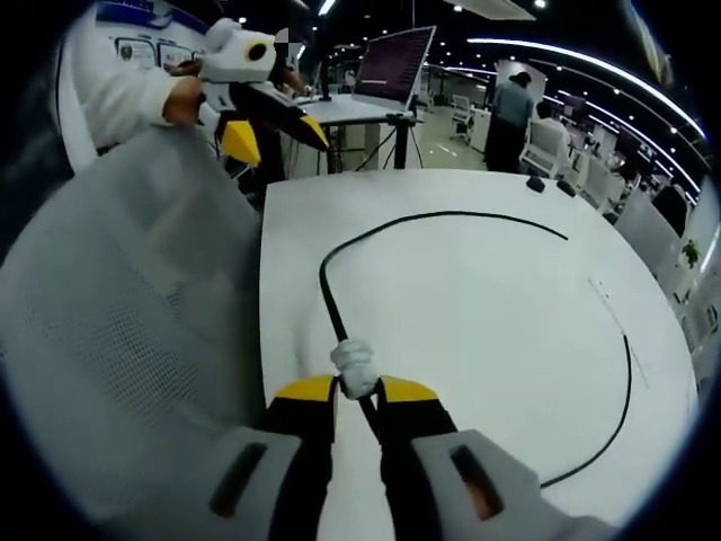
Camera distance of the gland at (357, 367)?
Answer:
11.5 centimetres.
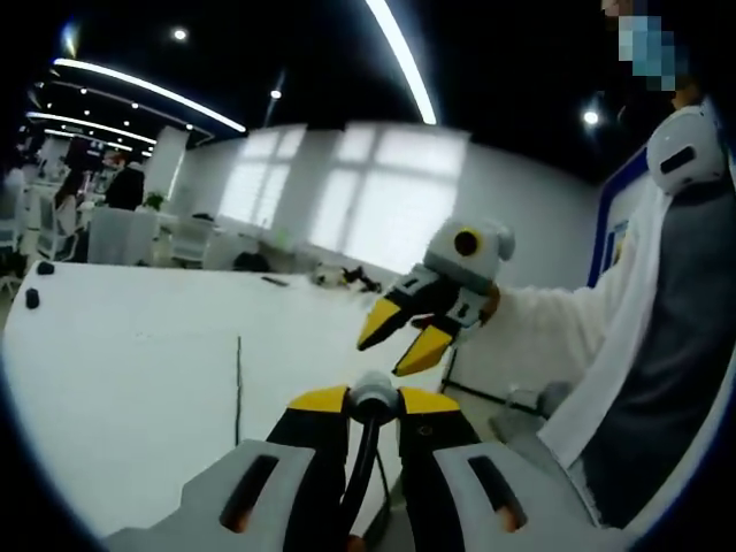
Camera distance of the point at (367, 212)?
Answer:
266.0 centimetres.
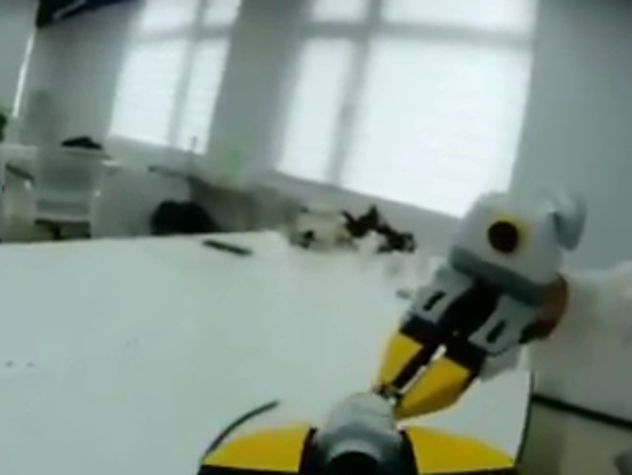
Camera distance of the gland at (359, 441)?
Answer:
9.5 centimetres.
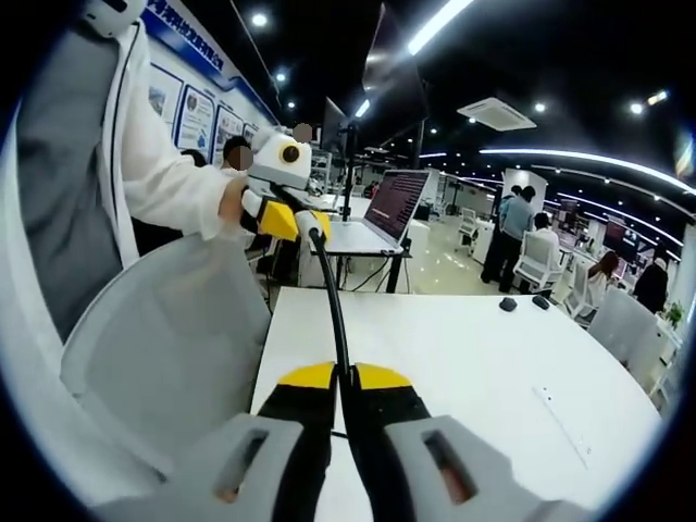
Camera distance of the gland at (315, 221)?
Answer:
19.7 centimetres.
